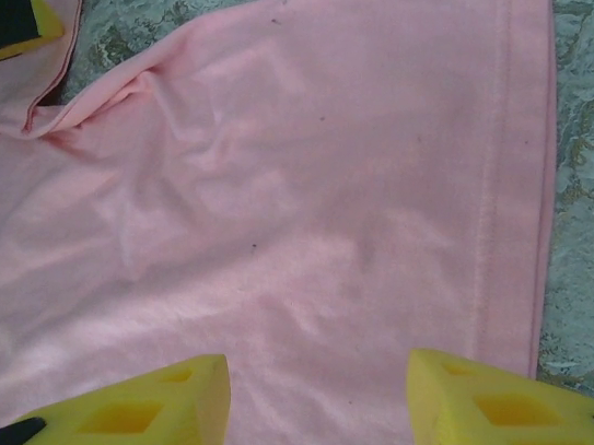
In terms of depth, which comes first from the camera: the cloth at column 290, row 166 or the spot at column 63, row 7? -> cloth at column 290, row 166
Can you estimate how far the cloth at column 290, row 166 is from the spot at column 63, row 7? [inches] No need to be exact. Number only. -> 11
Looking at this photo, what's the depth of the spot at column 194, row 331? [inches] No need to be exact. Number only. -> 9
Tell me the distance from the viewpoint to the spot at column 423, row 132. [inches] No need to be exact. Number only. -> 8
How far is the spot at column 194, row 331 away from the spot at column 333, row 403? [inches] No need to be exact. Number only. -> 3
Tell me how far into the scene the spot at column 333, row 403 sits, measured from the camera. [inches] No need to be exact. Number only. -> 8
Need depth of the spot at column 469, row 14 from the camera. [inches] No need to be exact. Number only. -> 8
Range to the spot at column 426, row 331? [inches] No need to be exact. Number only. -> 7
